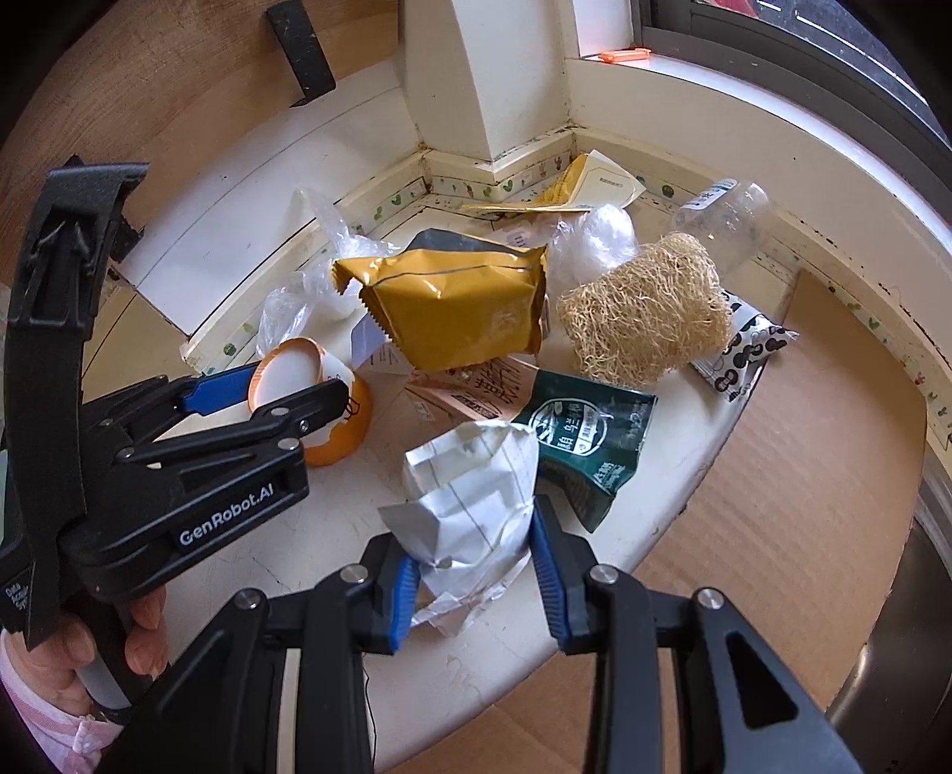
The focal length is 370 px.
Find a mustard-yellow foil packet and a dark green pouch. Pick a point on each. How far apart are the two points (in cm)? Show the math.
Mustard-yellow foil packet: pixel (453, 304), depth ≈ 12.1 cm
Dark green pouch: pixel (589, 441), depth ≈ 13.5 cm
Offset across the image ≈ 7.0 cm
Depth offset = 13.5 - 12.1 = 1.4 cm
Total distance = √(offset across the image² + depth offset²) = √(7.0² + 1.4²) = 7.1 cm
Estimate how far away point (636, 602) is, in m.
0.065
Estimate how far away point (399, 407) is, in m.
0.198
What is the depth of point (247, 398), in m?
0.166
